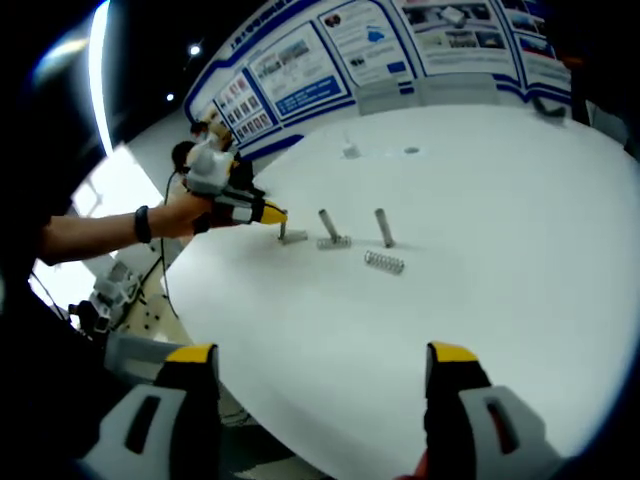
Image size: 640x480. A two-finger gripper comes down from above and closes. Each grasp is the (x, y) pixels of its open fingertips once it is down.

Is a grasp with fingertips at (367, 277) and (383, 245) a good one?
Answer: No

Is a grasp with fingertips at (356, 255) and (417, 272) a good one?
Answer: Yes

